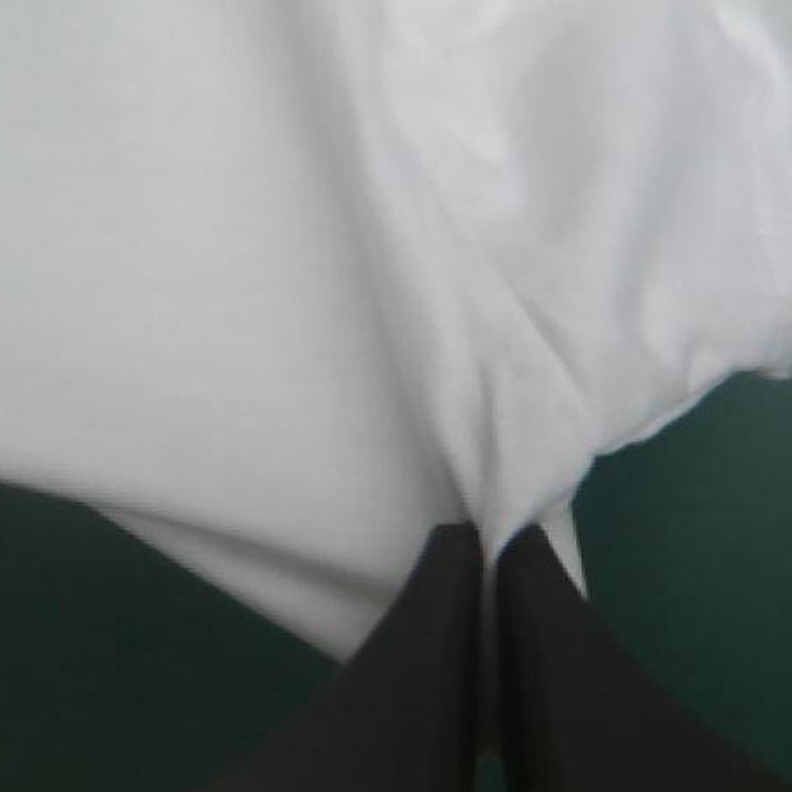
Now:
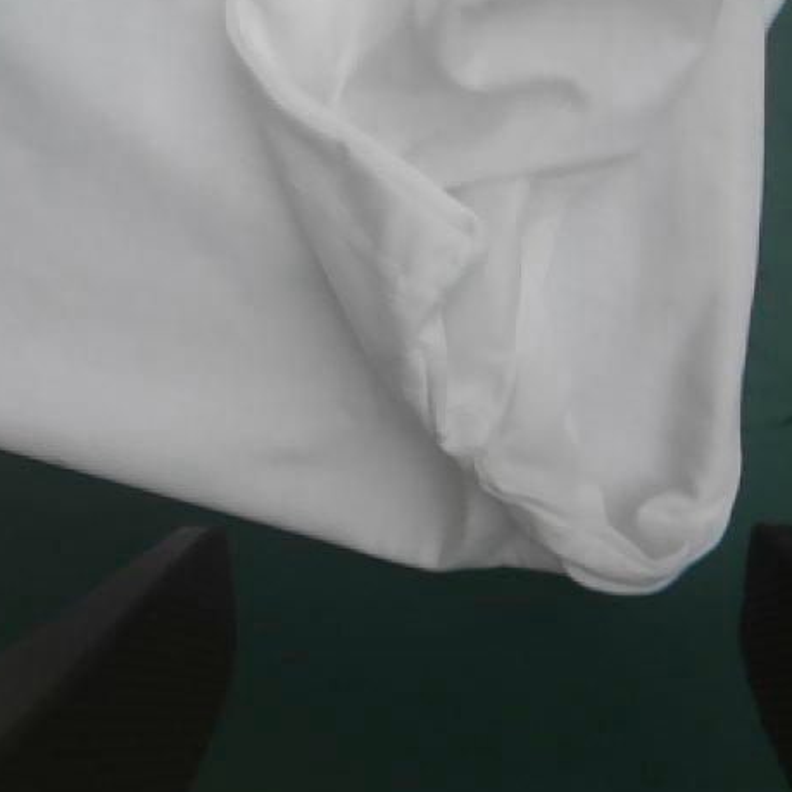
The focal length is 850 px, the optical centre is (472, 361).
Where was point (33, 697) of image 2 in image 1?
on the gripper
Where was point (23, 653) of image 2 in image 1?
on the gripper
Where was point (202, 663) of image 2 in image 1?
on the gripper
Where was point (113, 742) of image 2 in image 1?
on the gripper
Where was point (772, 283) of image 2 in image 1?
out of view
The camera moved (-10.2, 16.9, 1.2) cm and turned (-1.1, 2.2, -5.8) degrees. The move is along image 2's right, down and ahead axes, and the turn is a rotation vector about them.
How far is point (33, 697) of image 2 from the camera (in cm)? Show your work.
Match in image 1: it moves with the camera, so can't triangulate
Depth: about 7.7 cm
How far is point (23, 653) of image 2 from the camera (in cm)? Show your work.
Match in image 1: it moves with the camera, so can't triangulate
Depth: about 8.6 cm
